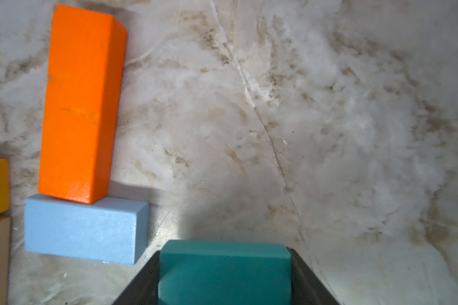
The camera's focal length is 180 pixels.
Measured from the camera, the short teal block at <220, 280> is 3 in away.
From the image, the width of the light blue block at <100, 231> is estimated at 1 in.
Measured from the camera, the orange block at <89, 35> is 3 in away.
